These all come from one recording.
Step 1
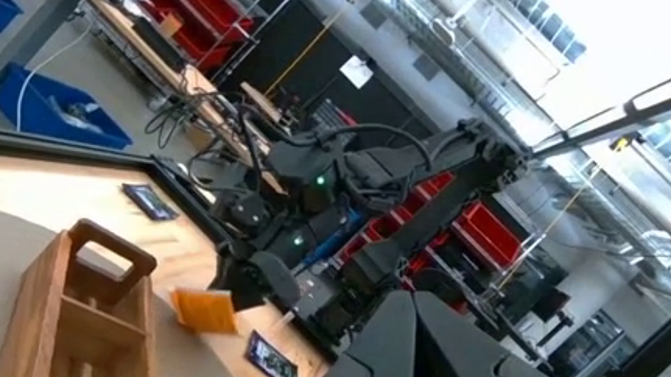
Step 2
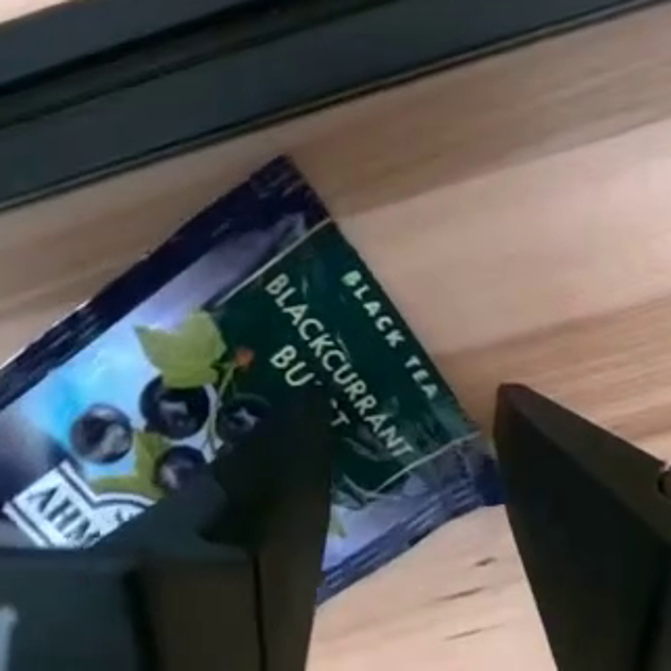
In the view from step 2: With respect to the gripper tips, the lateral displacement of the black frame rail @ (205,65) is 2.9 cm to the left.
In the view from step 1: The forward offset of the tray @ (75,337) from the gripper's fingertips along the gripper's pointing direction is 19.4 cm.
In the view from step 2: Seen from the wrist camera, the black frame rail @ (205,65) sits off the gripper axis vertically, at 5.4 cm up.
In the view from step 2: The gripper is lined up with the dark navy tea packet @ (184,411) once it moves 3.4 cm to the left and 0.8 cm up.
